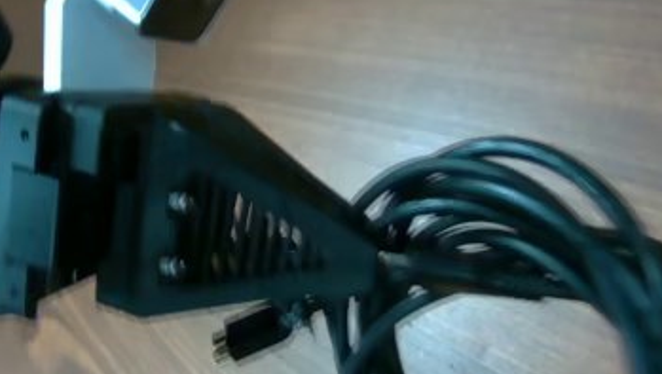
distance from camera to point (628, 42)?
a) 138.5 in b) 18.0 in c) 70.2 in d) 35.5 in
b
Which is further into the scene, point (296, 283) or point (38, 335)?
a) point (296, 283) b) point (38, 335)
b
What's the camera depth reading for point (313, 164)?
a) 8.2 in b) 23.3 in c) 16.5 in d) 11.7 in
b
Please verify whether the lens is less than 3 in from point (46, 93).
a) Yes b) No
b
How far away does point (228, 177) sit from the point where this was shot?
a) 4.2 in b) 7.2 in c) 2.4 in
b
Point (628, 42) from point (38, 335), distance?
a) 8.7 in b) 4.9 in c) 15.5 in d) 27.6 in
d
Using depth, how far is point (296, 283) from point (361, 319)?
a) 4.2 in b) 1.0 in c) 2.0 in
b
